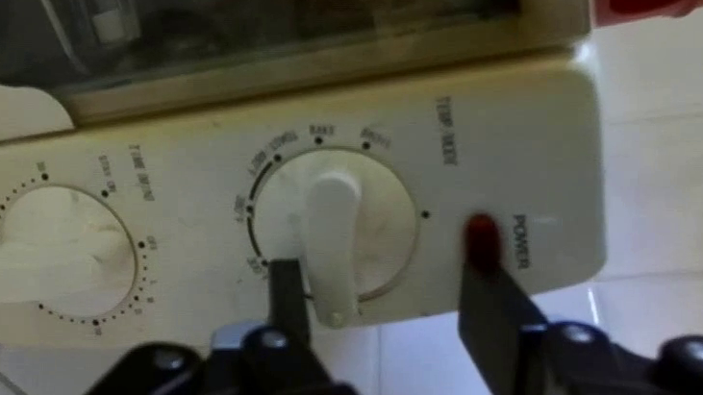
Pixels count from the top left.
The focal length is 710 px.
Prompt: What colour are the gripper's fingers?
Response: The gripper's fingers are black.

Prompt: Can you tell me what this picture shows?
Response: It shows a robot gripper in front of the control panel of a toaster oven, which has two white knobs and a red power light, with white tiles around it.

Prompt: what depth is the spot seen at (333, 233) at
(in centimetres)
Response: 16.2 centimetres

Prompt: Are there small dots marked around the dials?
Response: Yes, there are.

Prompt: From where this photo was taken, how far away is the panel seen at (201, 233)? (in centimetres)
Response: 17.4 centimetres

